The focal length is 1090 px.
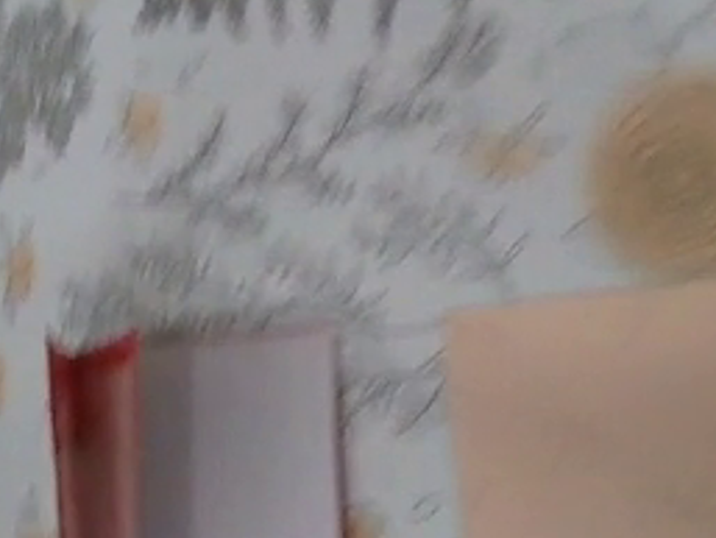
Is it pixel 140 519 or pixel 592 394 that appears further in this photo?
pixel 140 519

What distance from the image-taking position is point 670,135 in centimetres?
24.7

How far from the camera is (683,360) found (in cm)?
24.2

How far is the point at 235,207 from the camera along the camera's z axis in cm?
29.7

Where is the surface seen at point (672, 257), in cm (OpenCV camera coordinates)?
(6.8, -0.3, 24.5)

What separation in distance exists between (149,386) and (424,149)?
0.104 metres

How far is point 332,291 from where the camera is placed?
0.925ft

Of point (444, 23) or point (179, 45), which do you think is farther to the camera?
point (179, 45)

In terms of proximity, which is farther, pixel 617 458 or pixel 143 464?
pixel 143 464

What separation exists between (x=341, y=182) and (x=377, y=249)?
0.82 inches

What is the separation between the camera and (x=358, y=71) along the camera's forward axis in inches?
11.14

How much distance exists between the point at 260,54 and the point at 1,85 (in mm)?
99

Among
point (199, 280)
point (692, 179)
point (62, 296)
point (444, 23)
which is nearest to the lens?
point (692, 179)

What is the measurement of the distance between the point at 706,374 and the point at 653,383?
11 mm

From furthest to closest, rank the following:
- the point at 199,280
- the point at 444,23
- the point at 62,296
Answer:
1. the point at 62,296
2. the point at 199,280
3. the point at 444,23

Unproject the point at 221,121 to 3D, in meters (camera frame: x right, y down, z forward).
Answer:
(-0.038, -0.041, 0.301)

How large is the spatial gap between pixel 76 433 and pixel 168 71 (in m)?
0.119

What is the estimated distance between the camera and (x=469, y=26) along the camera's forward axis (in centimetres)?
27.0

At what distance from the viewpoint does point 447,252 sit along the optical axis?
0.269m

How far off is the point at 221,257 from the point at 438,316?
66 mm

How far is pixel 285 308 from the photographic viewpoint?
28.8 centimetres

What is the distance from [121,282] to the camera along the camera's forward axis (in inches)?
12.32

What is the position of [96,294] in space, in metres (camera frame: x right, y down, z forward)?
(-0.078, 0.007, 0.317)
